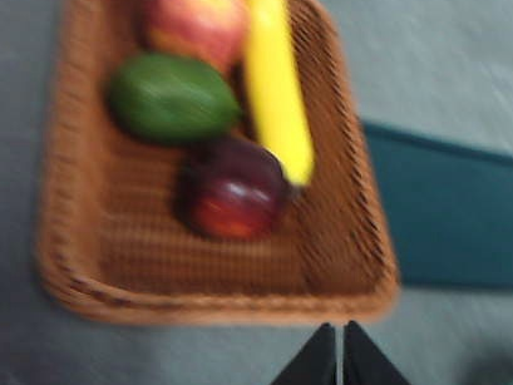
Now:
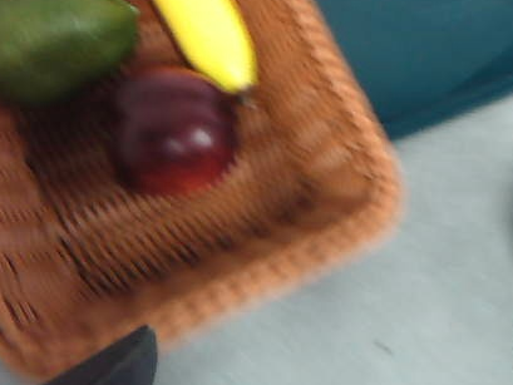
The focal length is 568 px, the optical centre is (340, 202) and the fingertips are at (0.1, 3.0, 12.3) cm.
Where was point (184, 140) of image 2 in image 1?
[253, 186]
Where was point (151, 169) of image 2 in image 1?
[215, 199]
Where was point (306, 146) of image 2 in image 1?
[323, 248]
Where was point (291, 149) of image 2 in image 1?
[307, 250]
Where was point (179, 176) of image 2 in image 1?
[232, 215]
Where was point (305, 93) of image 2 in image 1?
[339, 206]
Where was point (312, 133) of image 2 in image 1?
[333, 238]
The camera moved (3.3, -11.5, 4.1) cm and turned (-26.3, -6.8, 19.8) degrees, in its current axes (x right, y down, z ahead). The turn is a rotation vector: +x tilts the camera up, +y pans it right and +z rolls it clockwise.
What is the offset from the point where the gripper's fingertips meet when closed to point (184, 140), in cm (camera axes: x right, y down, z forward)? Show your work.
Match in image 1: (253, 186)
Lens distortion: small
Corrected for the turn = (253, 186) rotated by (26.3, 6.8, -19.8) degrees = (266, -67)
Shift in y = -67 - 140 = -207 px
Pixels from centre = -67 - 202 = -269 px
Depth = (focal length * move down - pixels from centre * move ahead) / shift = (568 * (-11.5) - (-269) * 4.1) / (-207) = (-6532 - (-1102.9)) / (-207) = -5429.1 / (-207) = 26.2 cm
Right of the camera = (x - centre x) * depth / focal length = (184 - 340) * 26.2 / 568 = -7.2 cm
Down from the camera = (y - centre y) * depth / focal length = (140 - 202) * 26.2 / 568 = -2.9 cm
From the fingertips = (right, down, depth) - fingertips = (-7.2, -2.9, 26.2) - (0.1, 3.0, 12.3) = (-7.3, -5.9, 13.9) cm
Is that point where the fingertips would close? no
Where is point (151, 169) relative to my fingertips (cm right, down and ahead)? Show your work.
Match in image 1: (215, 199)
Lens distortion: small
Corrected for the turn = (215, 199) rotated by (26.3, 6.8, -19.8) degrees = (235, -37)
Shift in y = -37 - 169 = -206 px
Pixels from centre = -37 - 202 = -239 px
Depth = (focal length * move down - pixels from centre * move ahead) / shift = (568 * (-11.5) - (-239) * 4.1) / (-206) = (-6532 - (-979.9)) / (-206) = -5552.1 / (-206) = 27.0 cm
Right of the camera = (x - centre x) * depth / focal length = (151 - 340) * 27.0 / 568 = -9.0 cm
Down from the camera = (y - centre y) * depth / focal length = (169 - 202) * 27.0 / 568 = -1.6 cm
From the fingertips = (right, down, depth) - fingertips = (-9.0, -1.6, 27.0) - (0.1, 3.0, 12.3) = (-9.1, -4.6, 14.7) cm
Is that point where the fingertips would close? no
